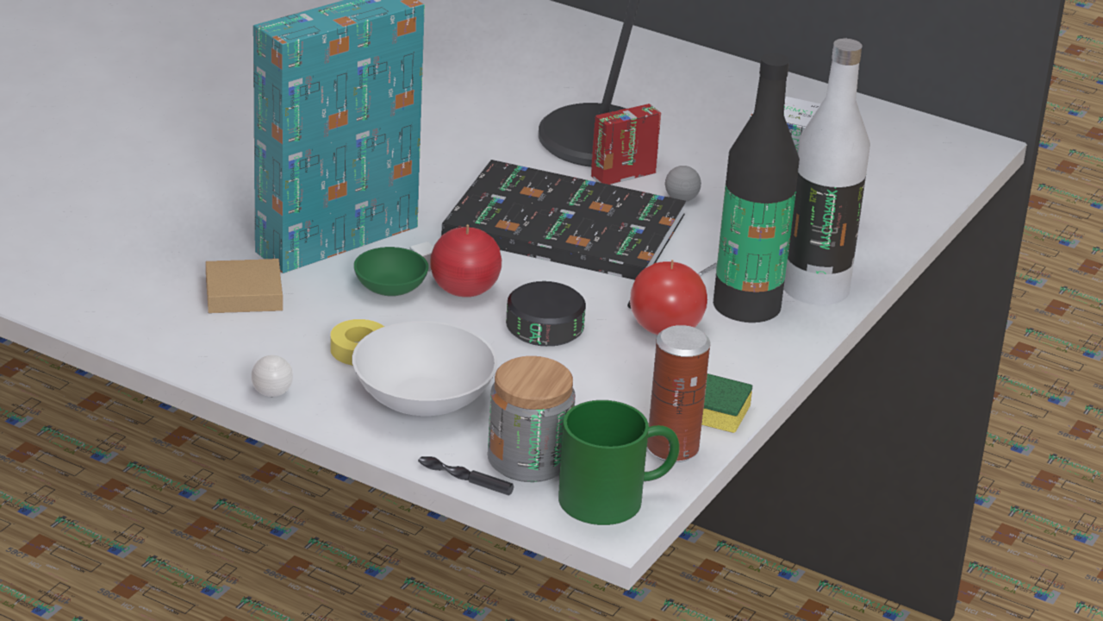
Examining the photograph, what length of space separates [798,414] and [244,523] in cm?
82.0

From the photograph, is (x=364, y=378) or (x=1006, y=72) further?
(x=1006, y=72)

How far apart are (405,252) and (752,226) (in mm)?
391

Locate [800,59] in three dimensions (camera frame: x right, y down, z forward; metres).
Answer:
(0.324, -0.326, 3.236)

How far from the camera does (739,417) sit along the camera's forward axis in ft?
8.35

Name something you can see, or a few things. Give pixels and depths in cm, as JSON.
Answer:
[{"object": "box", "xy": [626, 144], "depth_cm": 295.3}]

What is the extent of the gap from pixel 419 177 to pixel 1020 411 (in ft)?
4.94

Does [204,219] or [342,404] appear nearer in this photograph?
[342,404]

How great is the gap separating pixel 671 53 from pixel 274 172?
2.501 feet

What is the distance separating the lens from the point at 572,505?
7.877ft

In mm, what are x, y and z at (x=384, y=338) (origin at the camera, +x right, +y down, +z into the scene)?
(-173, 29, 2594)

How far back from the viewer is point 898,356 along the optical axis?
11.039ft

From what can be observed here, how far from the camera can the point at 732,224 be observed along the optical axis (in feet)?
8.78

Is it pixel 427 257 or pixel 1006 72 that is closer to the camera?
pixel 427 257

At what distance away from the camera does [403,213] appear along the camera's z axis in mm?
2835

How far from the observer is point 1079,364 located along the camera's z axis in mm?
4119

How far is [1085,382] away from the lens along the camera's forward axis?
407.3 cm

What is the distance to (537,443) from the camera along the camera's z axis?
242.1cm
